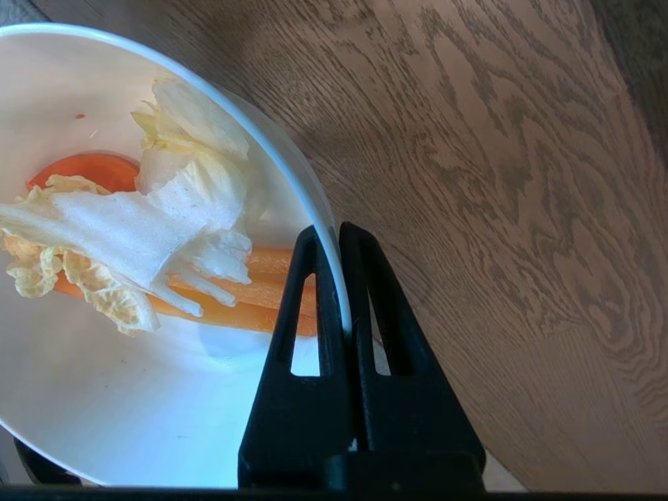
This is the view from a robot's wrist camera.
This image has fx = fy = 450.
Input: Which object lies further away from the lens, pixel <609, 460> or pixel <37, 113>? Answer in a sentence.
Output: I think pixel <609, 460>.
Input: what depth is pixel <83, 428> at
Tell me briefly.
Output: Looks like 0.132 m.
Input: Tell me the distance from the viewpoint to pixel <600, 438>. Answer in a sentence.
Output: It's about 0.837 m away.
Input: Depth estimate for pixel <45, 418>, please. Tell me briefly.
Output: Close to 0.126 m.
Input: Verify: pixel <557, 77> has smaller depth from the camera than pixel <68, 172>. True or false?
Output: False.
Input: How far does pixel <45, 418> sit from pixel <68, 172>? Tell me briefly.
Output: About 0.075 m apart.
